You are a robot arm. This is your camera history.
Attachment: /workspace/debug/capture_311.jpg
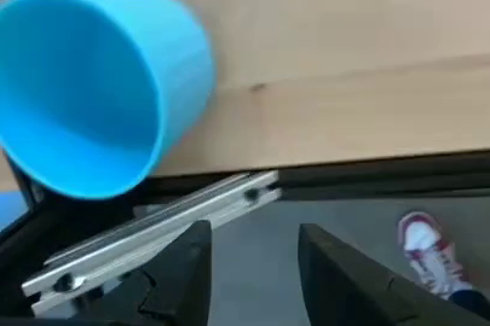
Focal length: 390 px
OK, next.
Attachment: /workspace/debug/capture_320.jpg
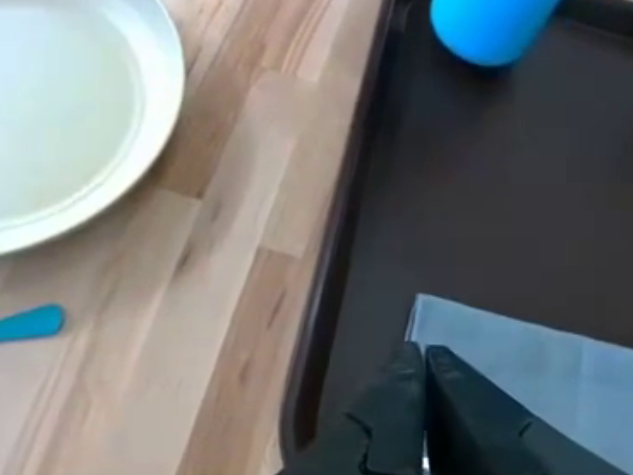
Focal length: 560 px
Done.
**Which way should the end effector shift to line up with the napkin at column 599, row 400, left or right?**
right

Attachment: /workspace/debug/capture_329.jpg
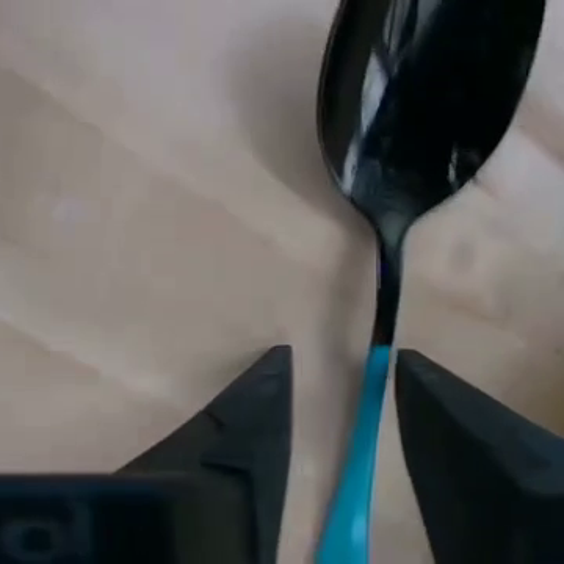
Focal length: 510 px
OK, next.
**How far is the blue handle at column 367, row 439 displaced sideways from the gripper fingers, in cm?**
right 0.4 cm

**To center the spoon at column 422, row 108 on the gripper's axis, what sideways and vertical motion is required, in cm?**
right 1.0 cm and up 5.4 cm

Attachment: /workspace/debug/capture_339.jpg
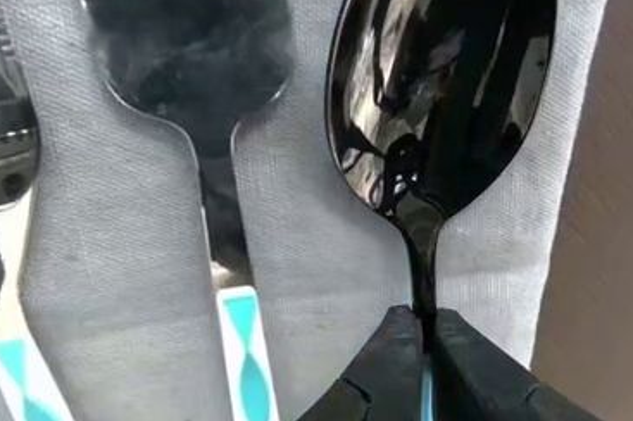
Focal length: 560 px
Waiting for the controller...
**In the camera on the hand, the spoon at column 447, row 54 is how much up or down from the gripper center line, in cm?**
up 5.3 cm

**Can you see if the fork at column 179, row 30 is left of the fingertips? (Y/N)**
Y

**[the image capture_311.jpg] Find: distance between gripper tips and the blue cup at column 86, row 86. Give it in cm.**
approximately 17.1 cm

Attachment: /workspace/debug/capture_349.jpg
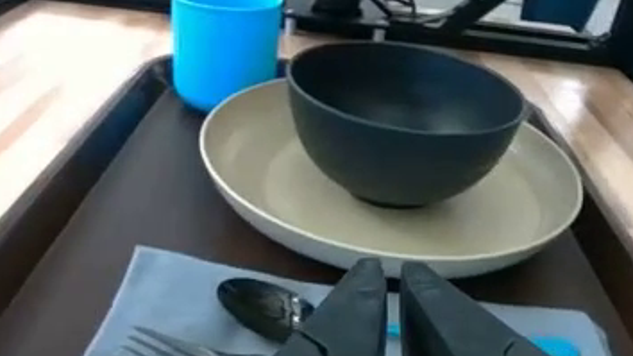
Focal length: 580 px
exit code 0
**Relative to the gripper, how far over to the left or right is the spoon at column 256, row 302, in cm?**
left 5.2 cm

